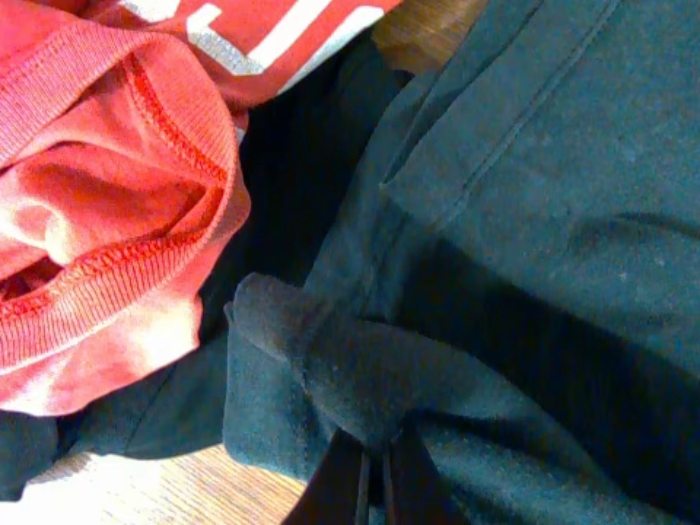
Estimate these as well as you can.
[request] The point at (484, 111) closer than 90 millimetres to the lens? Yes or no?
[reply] No
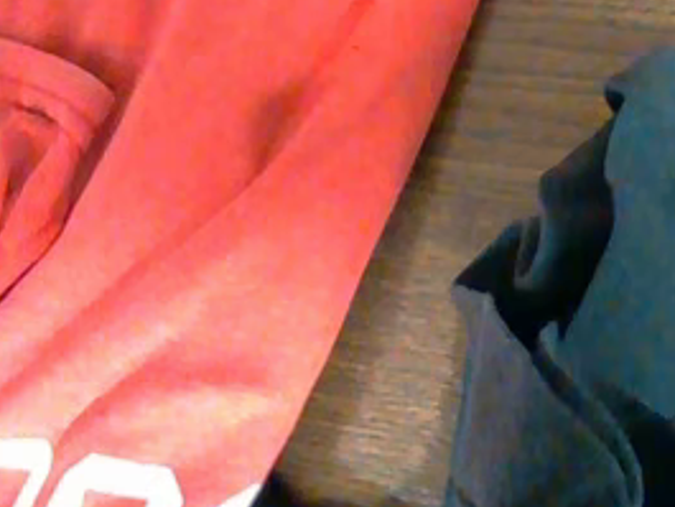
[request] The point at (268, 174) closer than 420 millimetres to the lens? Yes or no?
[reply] Yes
